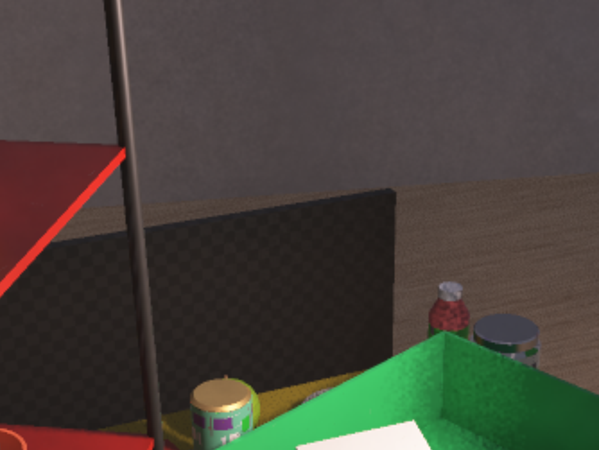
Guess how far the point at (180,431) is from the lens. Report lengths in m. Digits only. 1.33
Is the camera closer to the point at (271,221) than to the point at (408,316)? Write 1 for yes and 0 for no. 1
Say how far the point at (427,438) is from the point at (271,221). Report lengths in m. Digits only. 0.46
